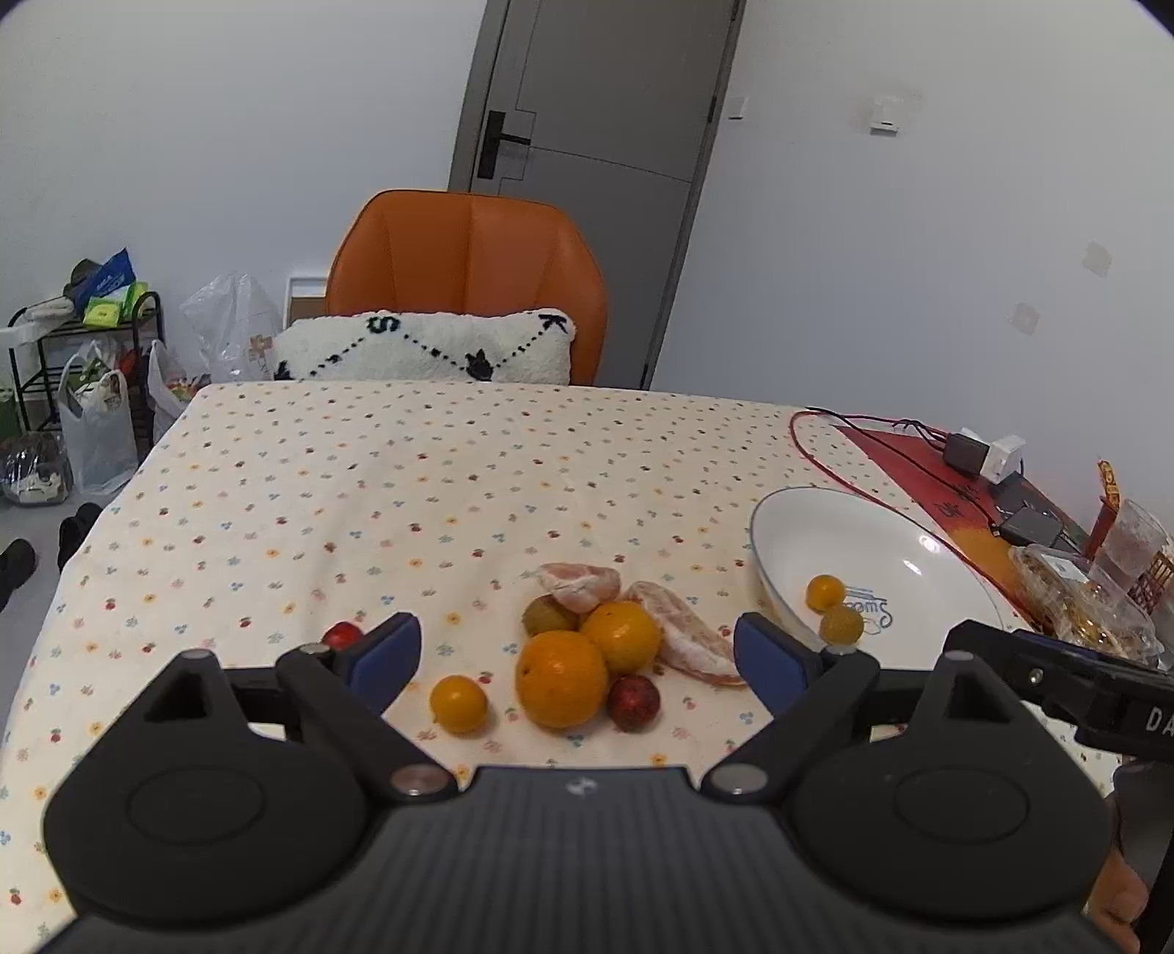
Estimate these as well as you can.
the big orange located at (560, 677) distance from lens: 8.6 inches
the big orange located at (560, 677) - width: 1.5 inches
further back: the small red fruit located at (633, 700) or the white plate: The white plate
